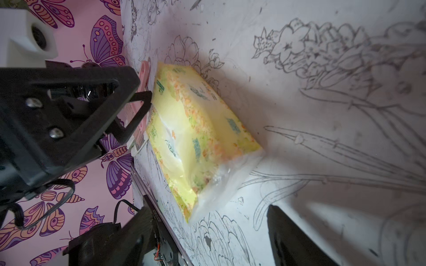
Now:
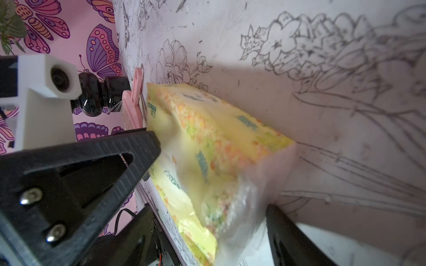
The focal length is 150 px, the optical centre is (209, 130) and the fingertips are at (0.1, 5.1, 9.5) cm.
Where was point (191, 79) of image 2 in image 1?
[202, 74]
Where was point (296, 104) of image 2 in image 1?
[302, 99]
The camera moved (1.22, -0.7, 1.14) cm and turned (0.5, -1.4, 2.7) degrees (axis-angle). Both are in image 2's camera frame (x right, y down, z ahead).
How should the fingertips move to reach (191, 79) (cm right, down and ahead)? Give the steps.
In image 1: (202, 74)
Lens distortion: small
Corrected for the turn = (202, 74) rotated by (-0.5, 1.4, -2.7) degrees = (203, 76)
Parallax in x = 203 - 191 = 12 px
Pixels from centre = 203 - 209 = -6 px
Depth = (focal length × move right - pixels from centre × move ahead) / parallax = (150 × 1.22 - (-6) × 1.14) / 12 = (183 - (-6.84)) / 12 = 189.84 / 12 = 15.8 cm
Right of the camera ≈ -1.9 cm
Down from the camera ≈ -5.0 cm
Offset = (right, down, depth) - fingertips = (-1.9, -5.0, 15.8) - (0.1, 5.1, 9.5) = (-2.0, -10.1, 6.3) cm
Is that point where the fingertips would close? no
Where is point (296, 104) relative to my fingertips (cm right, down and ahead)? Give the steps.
In image 1: (302, 99)
Lens distortion: small
Corrected for the turn = (302, 99) rotated by (-0.5, 1.4, -2.7) degrees = (305, 95)
Parallax in x = 305 - 296 = 9 px, too small to triangulate
Depth ≈ 7.7 cm
Right of the camera = (x - centre x) × depth / focal length = (296 - 209) × 7.7 / 150 = 4.5 cm
Down from the camera = (y - centre y) × depth / focal length = (104 - 130) × 7.7 / 150 = -1.3 cm
Offset = (right, down, depth) - fingertips = (4.5, -1.3, 7.7) - (0.1, 5.1, 9.5) = (4.4, -6.4, -1.8) cm
Is that point where the fingertips would close? no
